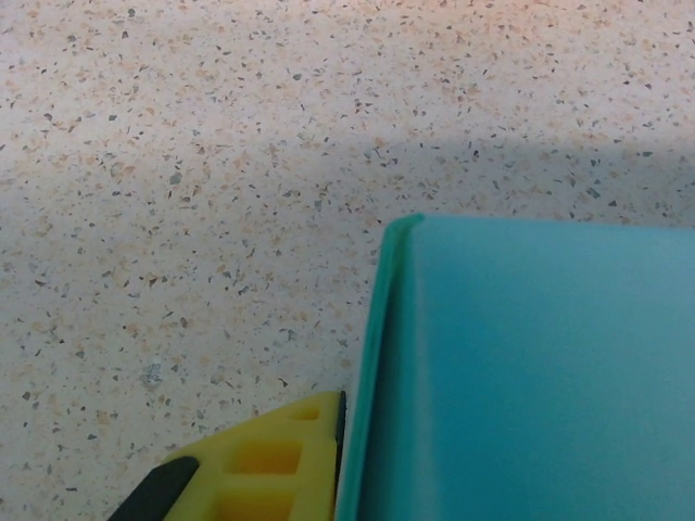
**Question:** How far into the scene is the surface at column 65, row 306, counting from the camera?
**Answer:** ~143 mm.

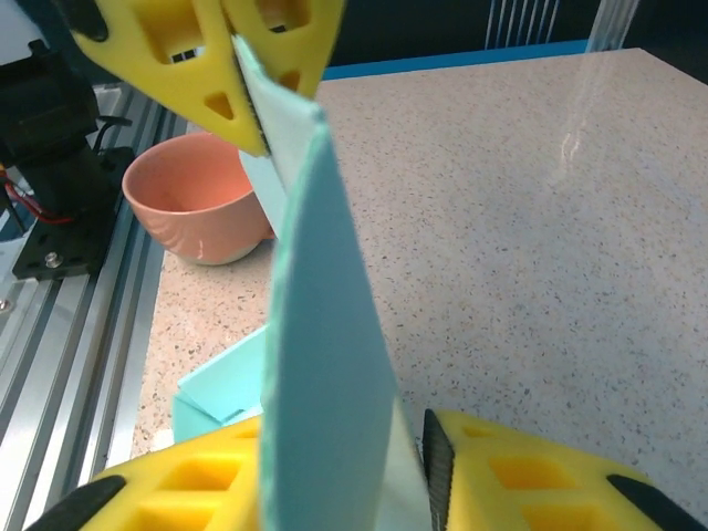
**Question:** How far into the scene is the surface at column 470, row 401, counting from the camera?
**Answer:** ~281 mm.

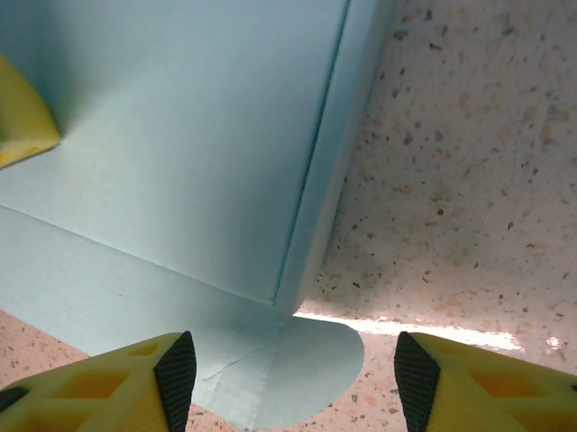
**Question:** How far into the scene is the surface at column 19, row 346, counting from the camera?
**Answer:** ~205 mm.

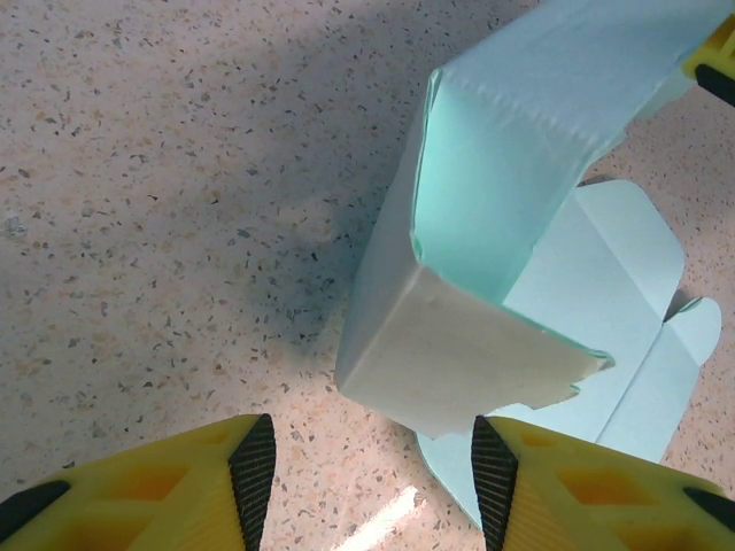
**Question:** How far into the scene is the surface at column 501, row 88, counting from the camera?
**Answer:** ~91 mm.

